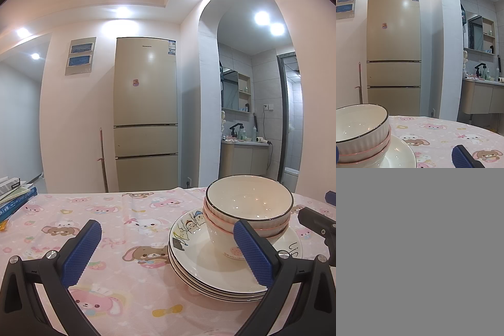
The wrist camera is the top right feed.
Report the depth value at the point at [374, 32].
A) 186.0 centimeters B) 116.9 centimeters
B
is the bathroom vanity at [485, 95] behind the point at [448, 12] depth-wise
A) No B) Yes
B
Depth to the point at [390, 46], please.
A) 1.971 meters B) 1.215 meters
B
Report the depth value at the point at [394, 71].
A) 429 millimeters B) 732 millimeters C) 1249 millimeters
C
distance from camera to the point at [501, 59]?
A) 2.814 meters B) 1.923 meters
B
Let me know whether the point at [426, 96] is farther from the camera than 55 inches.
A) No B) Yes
B
